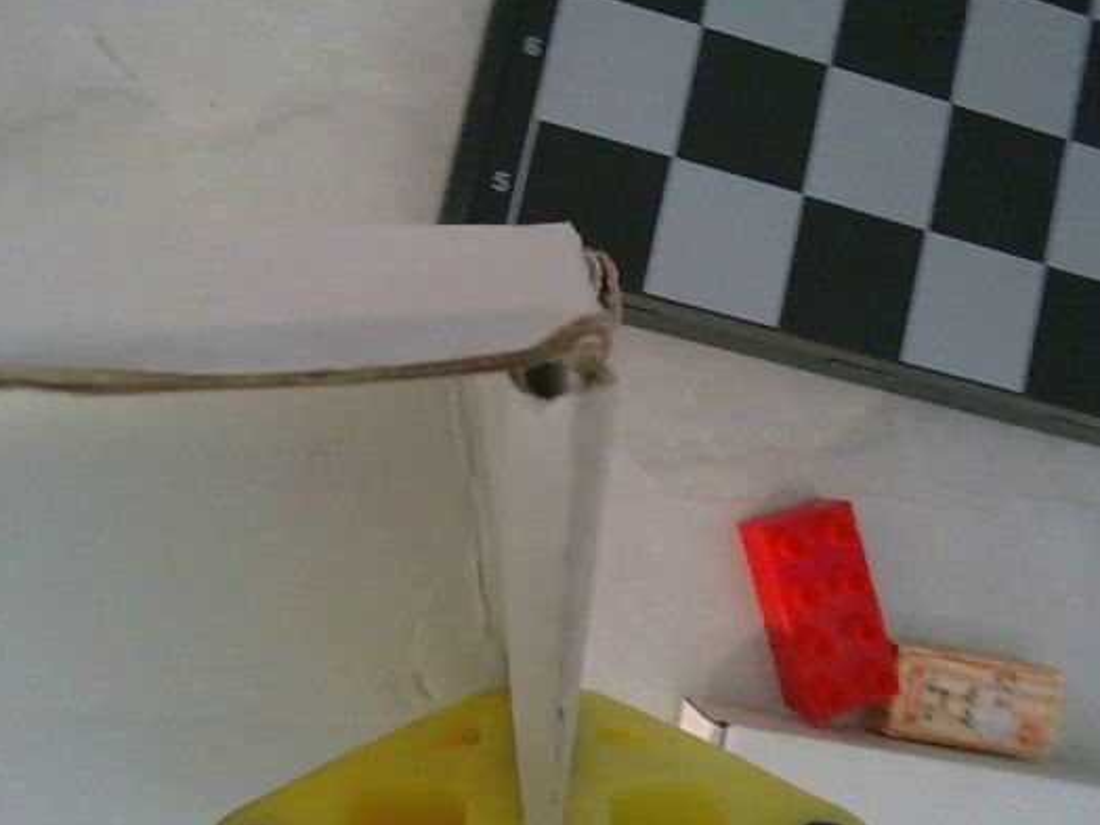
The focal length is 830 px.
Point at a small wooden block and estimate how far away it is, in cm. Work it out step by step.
Position in the image: (960, 700)
Edge pixels: (961, 746), (975, 656)
Apparent size = sqrt((975 - 961)^2 + (746 - 656)^2) = 91 px
True size: about 2.9 cm
Distance from the camera = focal length * true size / apparent size = 830 * 2.9 / 91 = 26.5 cm
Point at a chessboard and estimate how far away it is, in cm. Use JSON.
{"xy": [891, 154], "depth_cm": 24.1}
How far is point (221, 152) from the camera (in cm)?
25.3
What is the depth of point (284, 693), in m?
0.25
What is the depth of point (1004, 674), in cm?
26.8
